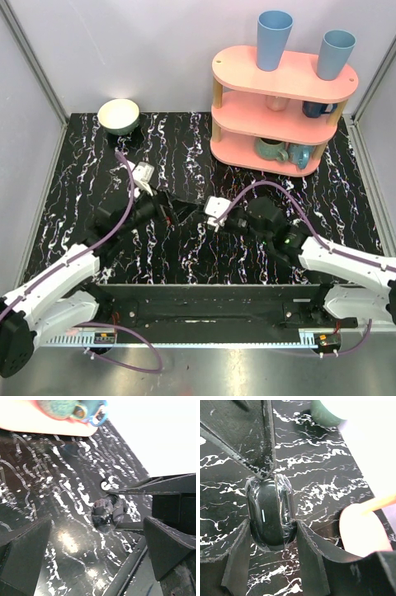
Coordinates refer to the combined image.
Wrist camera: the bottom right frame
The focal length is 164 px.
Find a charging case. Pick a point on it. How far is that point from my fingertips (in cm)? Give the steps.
Where the fingertips would meet: at (273, 523), depth ≈ 14.9 cm
Charging case: at (268, 512), depth ≈ 12.7 cm
Ahead = object depth - fingertip depth = 12.7 - 14.9 = -2.2 cm
Right of the fingertips ≈ -0.4 cm
Down from the fingertips ≈ -1.1 cm
Total distance = √(ahead² + right² + down²) = √((-2.2)² + (-0.4)² + (-1.1)²) = 2.5 cm
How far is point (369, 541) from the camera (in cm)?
43.7
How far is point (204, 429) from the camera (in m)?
0.07
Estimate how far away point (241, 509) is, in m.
0.33
